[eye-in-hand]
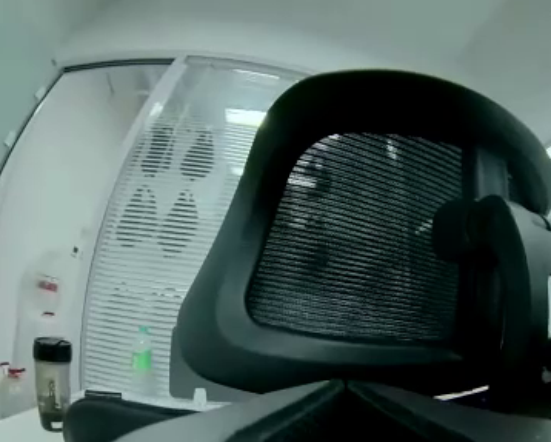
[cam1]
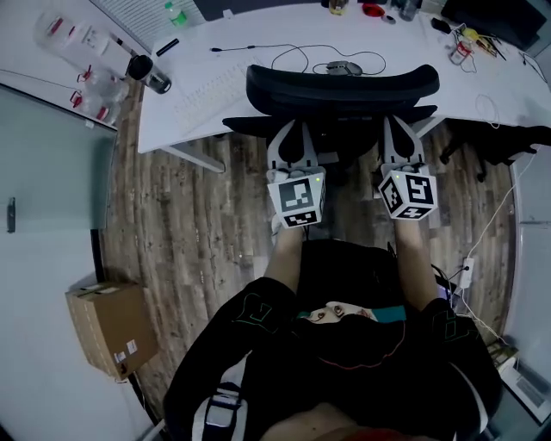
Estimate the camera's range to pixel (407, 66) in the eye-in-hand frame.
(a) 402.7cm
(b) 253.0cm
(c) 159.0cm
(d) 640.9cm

c

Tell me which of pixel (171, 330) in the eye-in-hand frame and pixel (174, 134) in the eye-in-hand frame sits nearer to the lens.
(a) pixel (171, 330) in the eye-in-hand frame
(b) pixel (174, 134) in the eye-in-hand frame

a

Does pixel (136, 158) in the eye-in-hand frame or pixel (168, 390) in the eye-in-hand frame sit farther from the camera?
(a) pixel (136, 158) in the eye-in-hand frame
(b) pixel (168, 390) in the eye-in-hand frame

a

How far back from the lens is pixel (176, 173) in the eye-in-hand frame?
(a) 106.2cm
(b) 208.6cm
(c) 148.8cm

a

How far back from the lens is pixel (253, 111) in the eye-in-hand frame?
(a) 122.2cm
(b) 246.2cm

a

